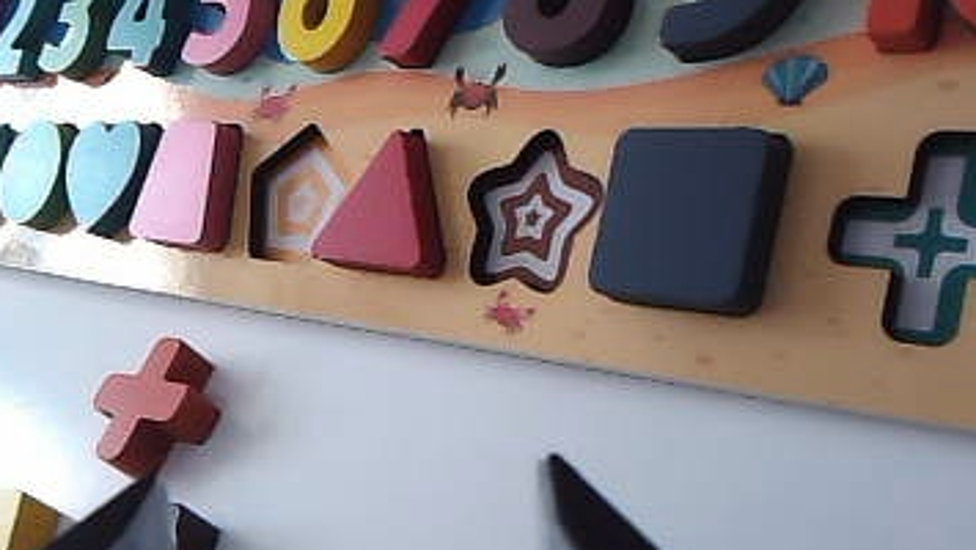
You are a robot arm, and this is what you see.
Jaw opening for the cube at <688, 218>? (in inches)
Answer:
1.3 in
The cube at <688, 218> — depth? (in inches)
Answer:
8.7 in
